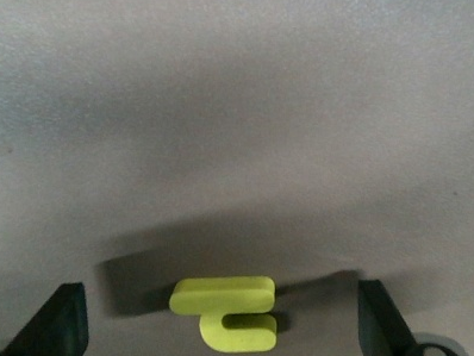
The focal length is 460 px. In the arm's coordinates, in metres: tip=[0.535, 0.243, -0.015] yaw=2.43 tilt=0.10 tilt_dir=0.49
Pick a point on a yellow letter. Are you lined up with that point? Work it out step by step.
Yellow letter: pixel (226, 311)
Where the gripper would land: (223, 287)
Error right in the picture ≈ 0.002 m
Error up in the picture ≈ 0.002 m
Picture right, in the arm's axes = (cos(yaw), sin(yaw)) = (cos(2.43), sin(2.43)) = (-0.757, 0.653)
Picture up, in the arm's axes = (-sin(yaw), cos(yaw)) = (-0.653, -0.757)
Move = error right * picture right + error up * picture up = 0.002 * (-0.757, 0.653) + 0.002 * (-0.653, -0.757) = (-0.003, 0.000) m
Target = tip + move = (0.535, 0.243) + (-0.003, 0.000) = (0.532, 0.243) m
Distance to move = sqrt((-0.003)^2 + 0.000^2) = 0.003 m
Lined up (within 0.02 m)? 0.003 < 0.02, so yes
